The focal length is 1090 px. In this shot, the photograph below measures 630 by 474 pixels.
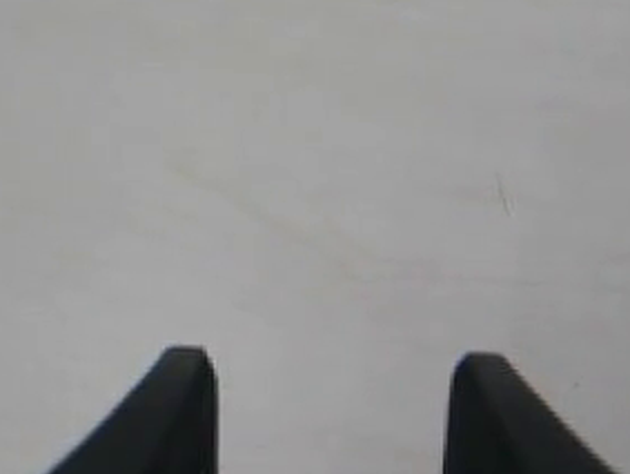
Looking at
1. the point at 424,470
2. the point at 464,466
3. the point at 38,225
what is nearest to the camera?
the point at 464,466

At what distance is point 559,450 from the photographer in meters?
0.096

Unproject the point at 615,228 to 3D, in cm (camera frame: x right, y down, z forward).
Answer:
(7.3, -0.2, 26.9)

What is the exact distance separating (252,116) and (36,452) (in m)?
0.098

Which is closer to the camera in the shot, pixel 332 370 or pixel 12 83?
pixel 332 370

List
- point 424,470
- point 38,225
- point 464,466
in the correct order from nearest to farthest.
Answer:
point 464,466 < point 424,470 < point 38,225

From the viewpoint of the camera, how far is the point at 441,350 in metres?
0.264

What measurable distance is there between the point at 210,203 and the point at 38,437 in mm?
69

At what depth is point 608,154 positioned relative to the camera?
0.274 meters

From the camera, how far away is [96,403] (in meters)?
0.267

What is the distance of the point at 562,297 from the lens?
0.870ft

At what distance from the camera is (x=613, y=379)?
0.259 m

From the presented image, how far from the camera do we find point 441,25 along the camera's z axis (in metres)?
0.287

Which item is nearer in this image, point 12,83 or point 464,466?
point 464,466

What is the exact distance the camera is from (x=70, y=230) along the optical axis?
0.280 m

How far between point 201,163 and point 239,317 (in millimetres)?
42

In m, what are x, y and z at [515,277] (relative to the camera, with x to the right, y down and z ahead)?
(0.048, 0.010, 0.267)

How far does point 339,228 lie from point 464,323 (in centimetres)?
3.8

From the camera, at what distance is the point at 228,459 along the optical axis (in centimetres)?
26.1

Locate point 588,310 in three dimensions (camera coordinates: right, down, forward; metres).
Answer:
(0.065, 0.017, 0.264)

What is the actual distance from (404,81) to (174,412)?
0.196 metres

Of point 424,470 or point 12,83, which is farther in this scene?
point 12,83
